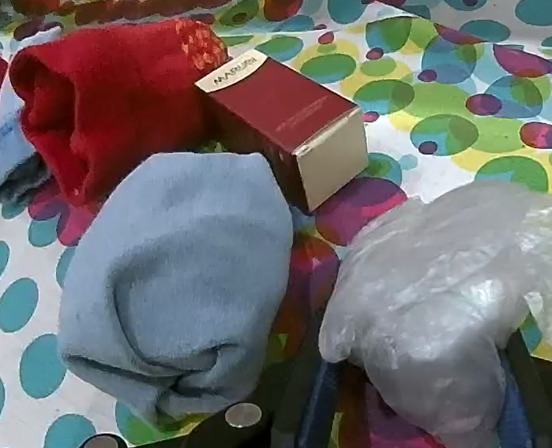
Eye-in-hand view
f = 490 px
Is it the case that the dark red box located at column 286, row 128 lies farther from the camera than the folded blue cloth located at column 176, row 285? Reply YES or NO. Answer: YES
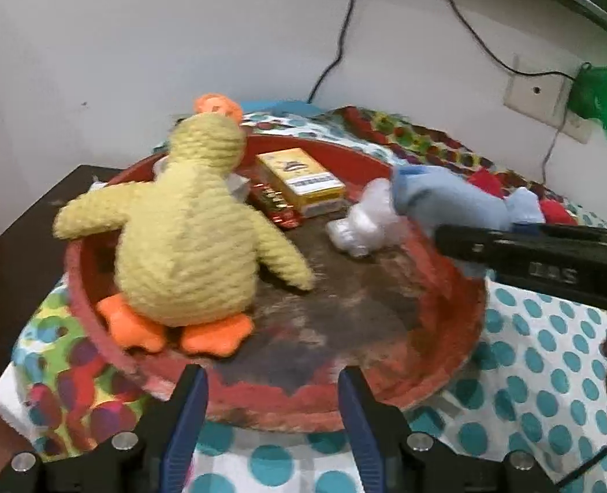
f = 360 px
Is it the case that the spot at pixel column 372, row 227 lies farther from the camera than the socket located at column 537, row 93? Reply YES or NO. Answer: NO
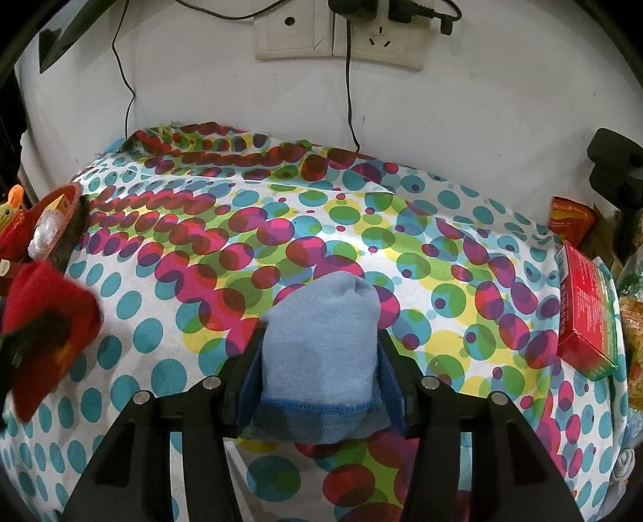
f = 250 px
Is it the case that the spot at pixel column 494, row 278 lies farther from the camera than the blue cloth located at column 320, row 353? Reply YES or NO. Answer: YES
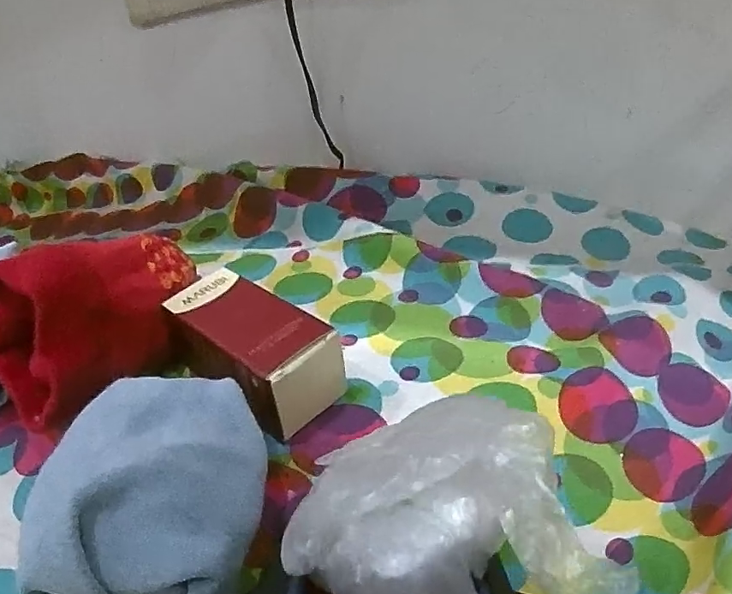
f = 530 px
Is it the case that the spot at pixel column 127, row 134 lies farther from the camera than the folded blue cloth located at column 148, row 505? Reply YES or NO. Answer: YES
